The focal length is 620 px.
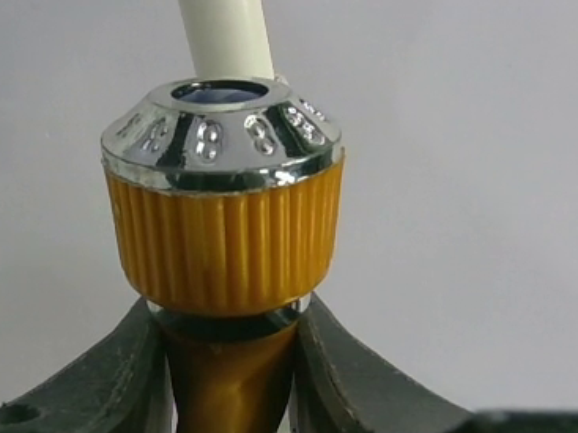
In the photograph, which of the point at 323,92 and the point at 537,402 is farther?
the point at 537,402

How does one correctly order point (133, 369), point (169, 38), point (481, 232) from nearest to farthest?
point (133, 369), point (169, 38), point (481, 232)

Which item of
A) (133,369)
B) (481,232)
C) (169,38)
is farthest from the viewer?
(481,232)

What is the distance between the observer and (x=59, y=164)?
1.792 feet

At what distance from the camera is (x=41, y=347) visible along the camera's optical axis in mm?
567

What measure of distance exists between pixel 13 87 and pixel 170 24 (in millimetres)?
153

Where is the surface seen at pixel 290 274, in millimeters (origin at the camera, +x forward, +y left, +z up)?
(102, 0, -10)

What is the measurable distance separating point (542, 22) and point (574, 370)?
319 mm

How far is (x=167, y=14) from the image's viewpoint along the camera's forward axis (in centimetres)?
53.4

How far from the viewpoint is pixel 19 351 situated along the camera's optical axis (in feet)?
1.86

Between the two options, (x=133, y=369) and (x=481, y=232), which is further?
(x=481, y=232)

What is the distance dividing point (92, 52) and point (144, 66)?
0.05m

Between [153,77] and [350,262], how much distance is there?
0.24 m

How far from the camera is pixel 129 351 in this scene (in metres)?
0.10

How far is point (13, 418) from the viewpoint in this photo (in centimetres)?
6.9

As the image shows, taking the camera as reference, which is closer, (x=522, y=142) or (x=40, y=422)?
(x=40, y=422)

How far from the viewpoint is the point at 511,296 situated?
1.913ft

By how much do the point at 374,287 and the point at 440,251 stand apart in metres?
0.07

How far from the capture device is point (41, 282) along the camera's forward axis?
559mm

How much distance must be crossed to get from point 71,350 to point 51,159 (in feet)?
0.59

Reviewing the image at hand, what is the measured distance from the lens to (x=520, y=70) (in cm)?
55.3

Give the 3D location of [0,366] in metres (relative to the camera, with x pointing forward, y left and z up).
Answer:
(0.566, 0.276, -0.143)

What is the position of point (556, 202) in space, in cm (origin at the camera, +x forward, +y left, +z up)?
(57.2, -23.9, 1.3)
